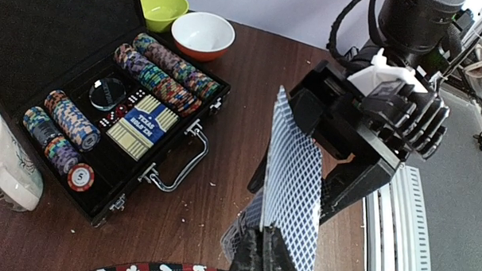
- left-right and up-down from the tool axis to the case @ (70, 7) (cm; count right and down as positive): -29.9, -8.1
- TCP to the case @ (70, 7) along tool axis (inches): 11.3
